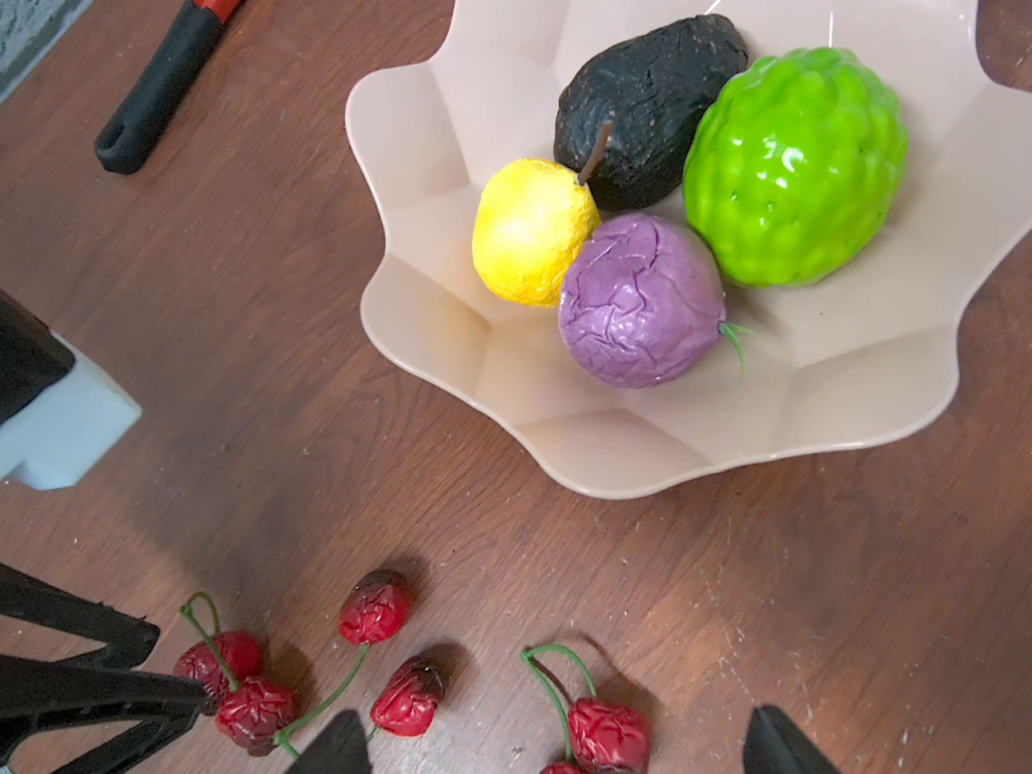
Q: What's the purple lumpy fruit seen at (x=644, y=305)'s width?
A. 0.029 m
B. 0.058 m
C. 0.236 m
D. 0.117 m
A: B
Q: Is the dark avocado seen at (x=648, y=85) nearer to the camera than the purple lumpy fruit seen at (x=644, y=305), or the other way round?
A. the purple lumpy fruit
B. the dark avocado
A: A
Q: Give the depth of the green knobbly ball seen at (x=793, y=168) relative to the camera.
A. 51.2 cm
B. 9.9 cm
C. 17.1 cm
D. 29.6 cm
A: C
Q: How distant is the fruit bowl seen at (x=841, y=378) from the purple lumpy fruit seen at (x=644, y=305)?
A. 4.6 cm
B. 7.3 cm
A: B
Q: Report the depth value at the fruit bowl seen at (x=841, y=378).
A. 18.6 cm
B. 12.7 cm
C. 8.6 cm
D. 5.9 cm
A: A
